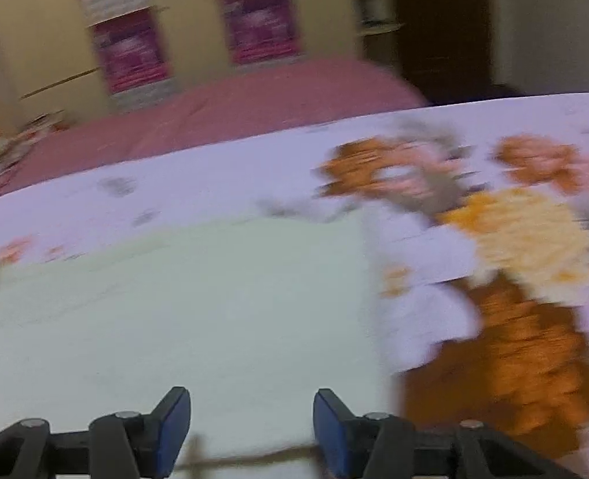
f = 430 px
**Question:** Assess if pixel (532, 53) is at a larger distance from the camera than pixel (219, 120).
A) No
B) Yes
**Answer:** B) Yes

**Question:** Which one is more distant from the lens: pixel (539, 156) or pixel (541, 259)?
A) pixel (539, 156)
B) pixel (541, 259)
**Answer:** A) pixel (539, 156)

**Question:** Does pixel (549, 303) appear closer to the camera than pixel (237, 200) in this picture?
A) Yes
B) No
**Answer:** A) Yes

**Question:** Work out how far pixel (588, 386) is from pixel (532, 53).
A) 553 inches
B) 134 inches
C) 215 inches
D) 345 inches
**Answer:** B) 134 inches

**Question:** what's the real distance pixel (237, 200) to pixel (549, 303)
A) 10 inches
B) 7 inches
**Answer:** A) 10 inches

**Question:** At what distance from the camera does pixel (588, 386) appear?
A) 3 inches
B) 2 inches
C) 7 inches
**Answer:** C) 7 inches

